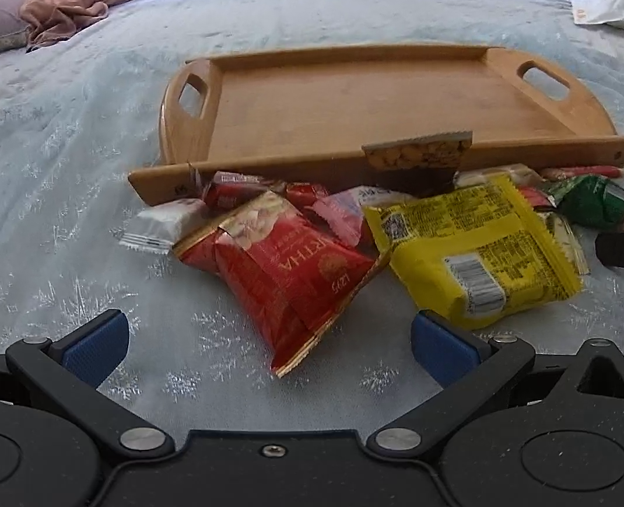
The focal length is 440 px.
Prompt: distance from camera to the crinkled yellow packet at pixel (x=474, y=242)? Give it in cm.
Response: About 18.6 cm.

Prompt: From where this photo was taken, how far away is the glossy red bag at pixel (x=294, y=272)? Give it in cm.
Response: About 16.6 cm.

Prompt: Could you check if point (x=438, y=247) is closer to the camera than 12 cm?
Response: No.

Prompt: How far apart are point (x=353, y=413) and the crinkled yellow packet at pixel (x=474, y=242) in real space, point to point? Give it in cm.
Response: About 9.1 cm.

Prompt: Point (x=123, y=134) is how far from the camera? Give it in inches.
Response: About 12.8 in.

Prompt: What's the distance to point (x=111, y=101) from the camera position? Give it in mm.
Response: About 386 mm.

